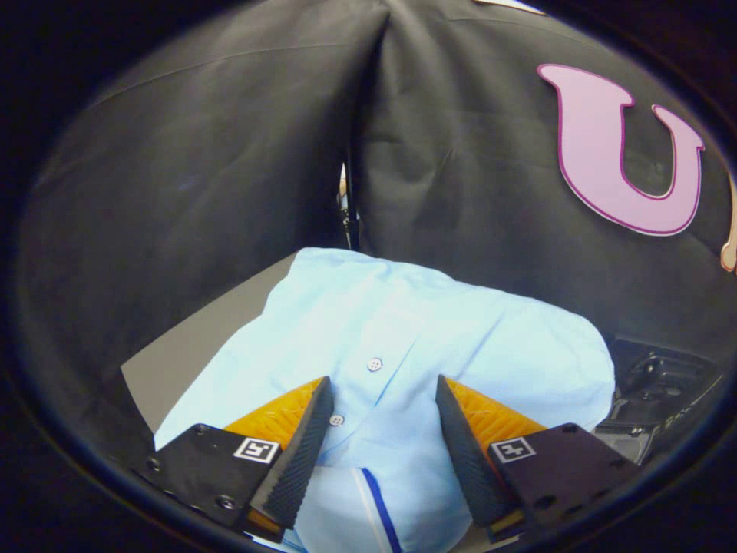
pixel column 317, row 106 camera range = 0.335 metres.
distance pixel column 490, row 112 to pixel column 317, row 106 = 0.283 metres.
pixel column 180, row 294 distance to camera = 0.343 metres.
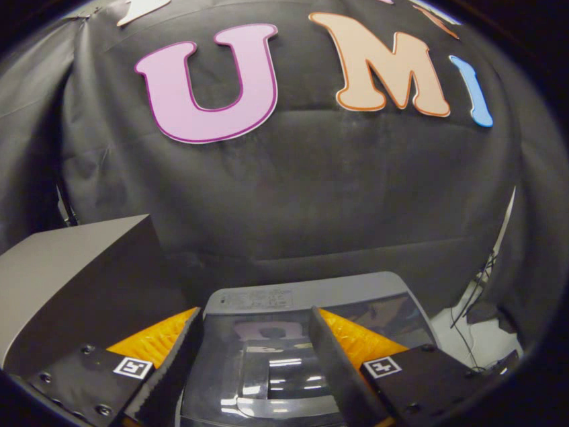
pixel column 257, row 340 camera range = 0.275 metres.
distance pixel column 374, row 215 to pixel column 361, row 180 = 0.102 metres.
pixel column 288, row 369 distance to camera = 0.223 metres.
